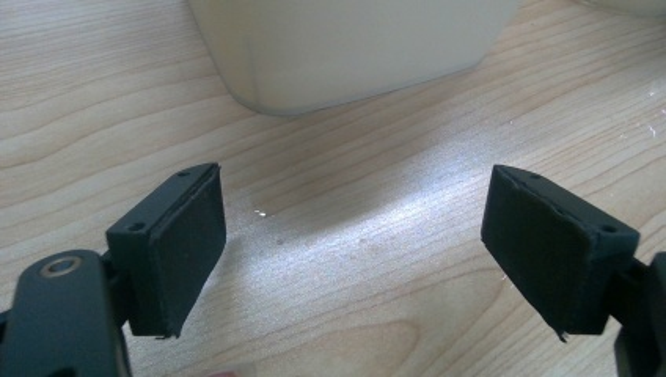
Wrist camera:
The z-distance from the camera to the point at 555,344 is 11.5 cm.
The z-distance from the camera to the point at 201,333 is 10.6 cm.
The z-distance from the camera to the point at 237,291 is 11.3 cm.
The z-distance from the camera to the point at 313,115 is 15.1 cm.
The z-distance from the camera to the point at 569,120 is 16.5 cm.
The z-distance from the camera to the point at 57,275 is 5.8 cm.
